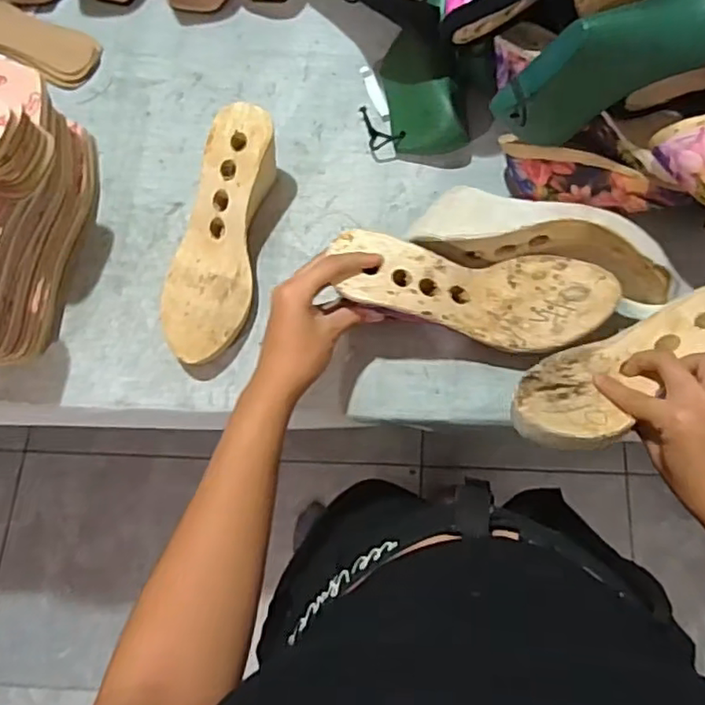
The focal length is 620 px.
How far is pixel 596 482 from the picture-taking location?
1217 millimetres

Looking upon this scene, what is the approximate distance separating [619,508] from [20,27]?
1209 mm

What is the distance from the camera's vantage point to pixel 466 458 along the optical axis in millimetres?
1281

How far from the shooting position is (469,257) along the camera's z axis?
547 mm

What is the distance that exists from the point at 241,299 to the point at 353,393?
13.4 cm

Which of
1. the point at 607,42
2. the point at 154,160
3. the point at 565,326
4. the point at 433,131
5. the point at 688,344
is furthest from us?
the point at 154,160

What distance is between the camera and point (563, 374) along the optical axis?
1.641 feet

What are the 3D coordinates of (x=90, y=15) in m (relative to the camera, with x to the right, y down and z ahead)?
(-0.303, -0.389, 0.695)

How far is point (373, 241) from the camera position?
0.509 m

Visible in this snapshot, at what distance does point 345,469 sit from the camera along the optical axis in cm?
129.2

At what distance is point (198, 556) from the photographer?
41.6cm

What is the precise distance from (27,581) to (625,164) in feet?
4.445

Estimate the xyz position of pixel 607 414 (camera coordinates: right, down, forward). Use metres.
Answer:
(0.194, 0.045, 0.471)

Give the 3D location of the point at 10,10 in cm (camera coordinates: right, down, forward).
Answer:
(-37.6, -37.7, 66.9)

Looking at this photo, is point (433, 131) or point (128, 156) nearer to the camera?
point (433, 131)

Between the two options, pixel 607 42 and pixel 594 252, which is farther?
pixel 594 252

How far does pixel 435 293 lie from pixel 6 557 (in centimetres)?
122.8

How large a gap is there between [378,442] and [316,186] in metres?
0.759

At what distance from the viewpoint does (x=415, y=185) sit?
0.604m

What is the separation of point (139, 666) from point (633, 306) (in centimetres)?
42.9

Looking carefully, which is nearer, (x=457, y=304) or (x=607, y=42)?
(x=607, y=42)

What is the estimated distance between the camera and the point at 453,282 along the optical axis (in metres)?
0.522

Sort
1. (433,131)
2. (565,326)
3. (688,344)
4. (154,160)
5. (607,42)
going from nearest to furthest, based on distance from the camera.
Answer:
(607,42) < (688,344) < (565,326) < (433,131) < (154,160)
